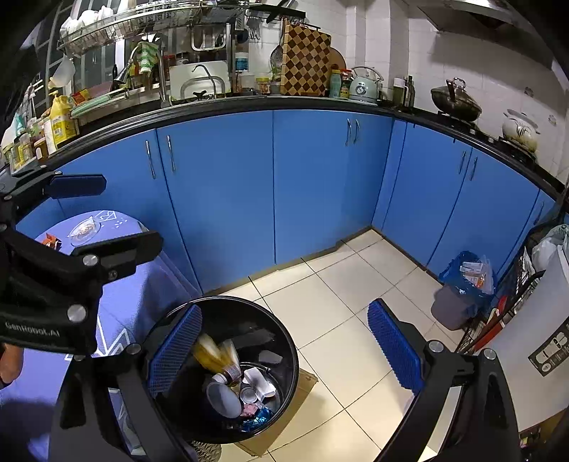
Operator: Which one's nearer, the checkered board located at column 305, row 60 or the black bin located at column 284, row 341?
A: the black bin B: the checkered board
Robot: A: the black bin
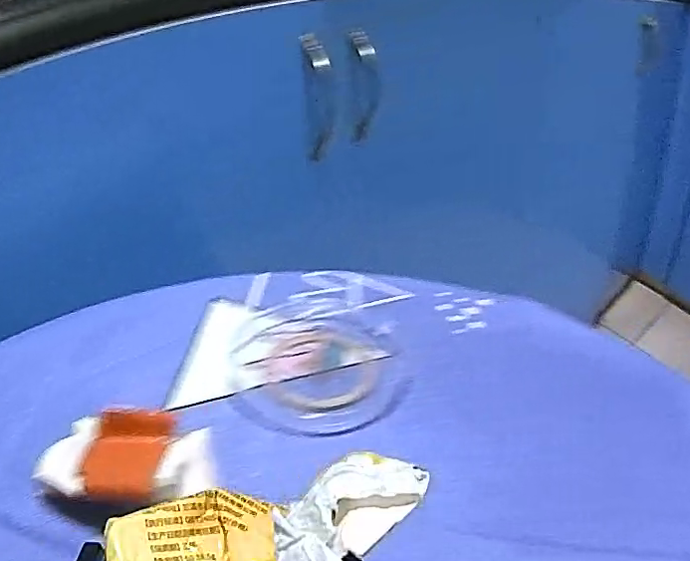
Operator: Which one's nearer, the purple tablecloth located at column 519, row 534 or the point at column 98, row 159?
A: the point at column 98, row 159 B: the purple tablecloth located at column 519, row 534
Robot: B: the purple tablecloth located at column 519, row 534
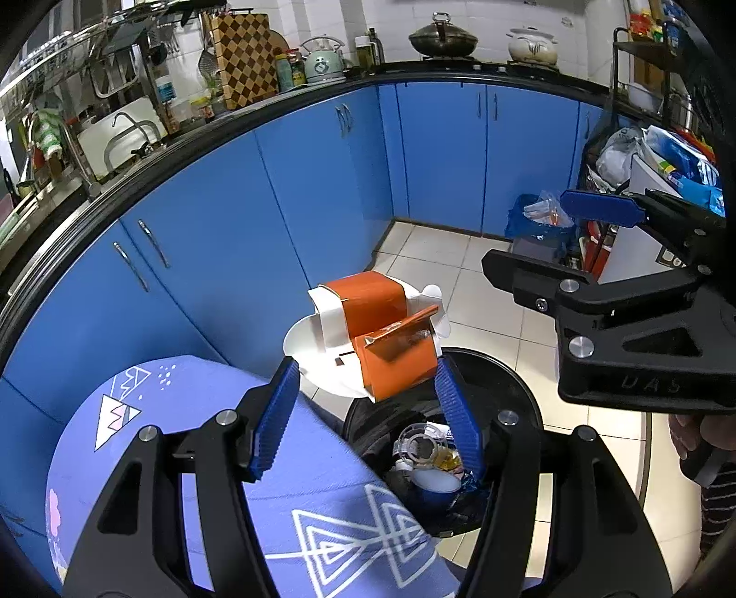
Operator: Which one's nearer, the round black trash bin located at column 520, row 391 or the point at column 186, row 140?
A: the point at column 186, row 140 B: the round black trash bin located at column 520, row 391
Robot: B: the round black trash bin located at column 520, row 391
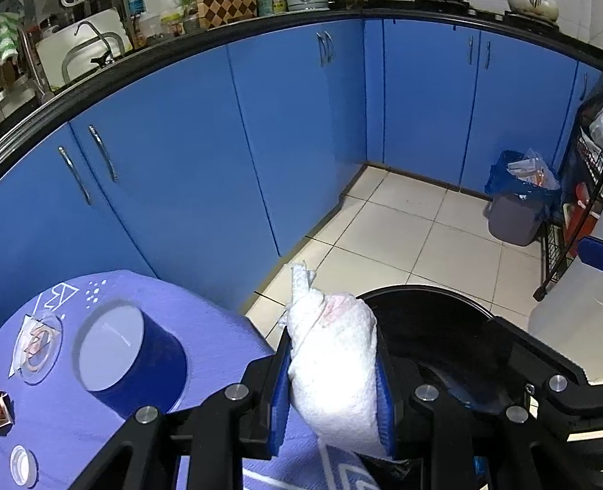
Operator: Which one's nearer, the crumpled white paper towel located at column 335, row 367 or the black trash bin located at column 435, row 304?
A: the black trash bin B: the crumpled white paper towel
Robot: B: the crumpled white paper towel
